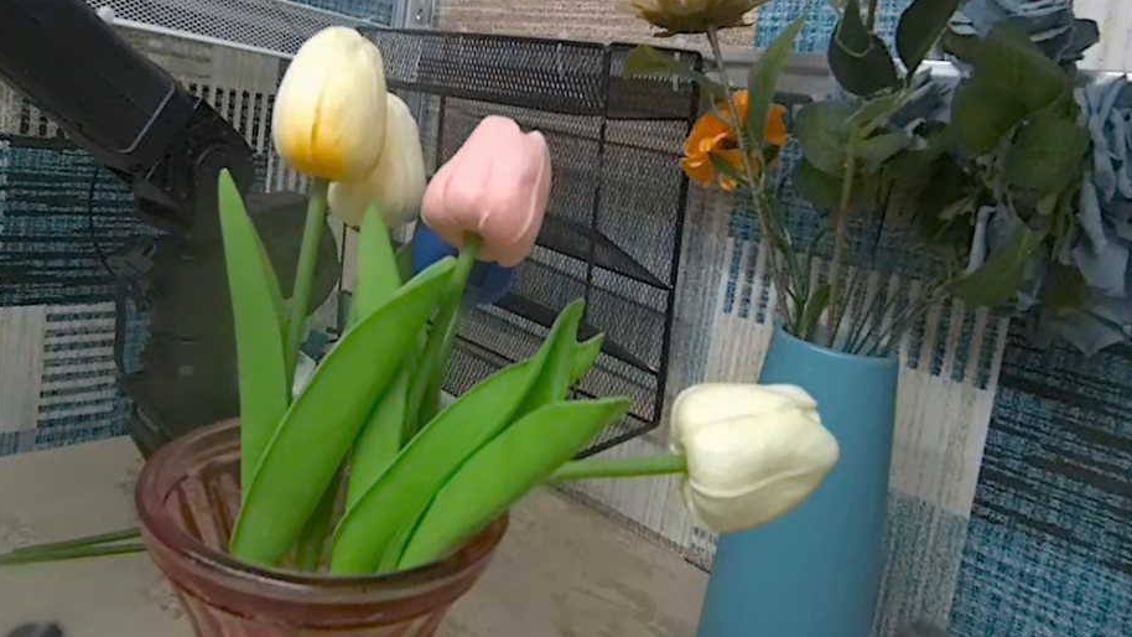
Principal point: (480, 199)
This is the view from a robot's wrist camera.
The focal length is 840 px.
### Relative to the camera, what is the 3D location of the blue vase? Give three values in millimetres along the axes x right, y down, z forward.
(182, 212, 484)

